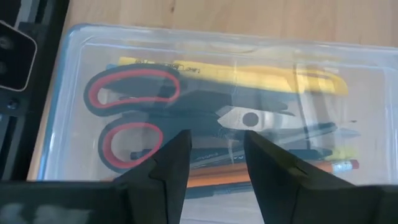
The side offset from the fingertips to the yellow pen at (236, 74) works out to 16mm to the right.
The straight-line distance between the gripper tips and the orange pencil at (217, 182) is 36mm.
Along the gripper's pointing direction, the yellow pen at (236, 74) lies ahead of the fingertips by 44mm.
